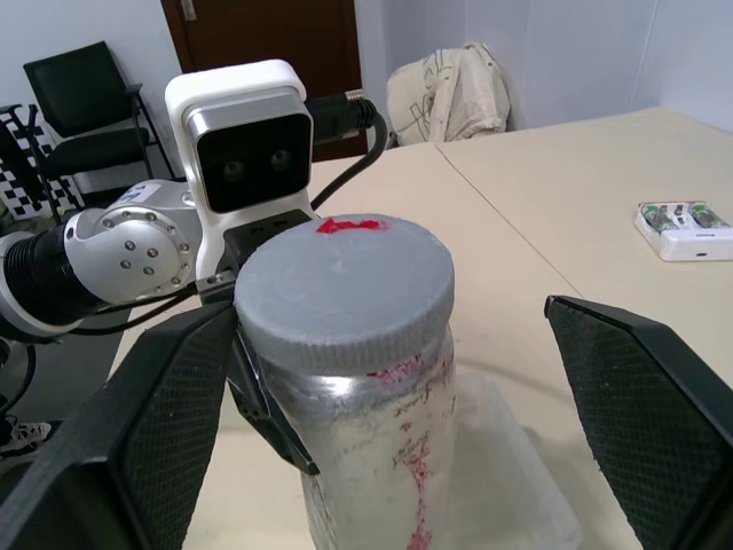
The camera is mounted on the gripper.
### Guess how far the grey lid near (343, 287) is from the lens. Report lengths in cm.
9 centimeters.

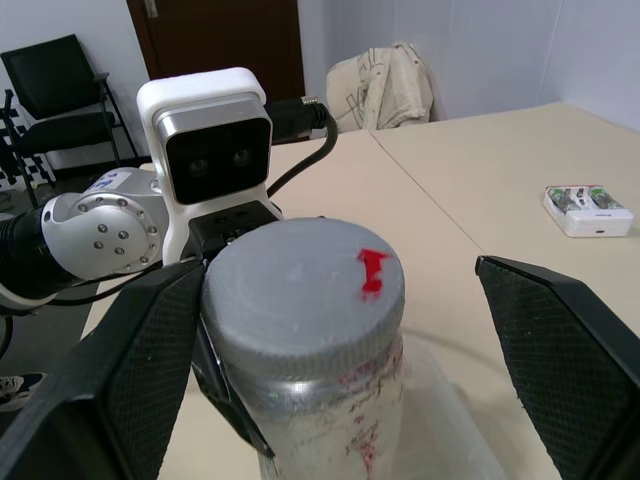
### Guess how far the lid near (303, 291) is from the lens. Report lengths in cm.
9 centimeters.

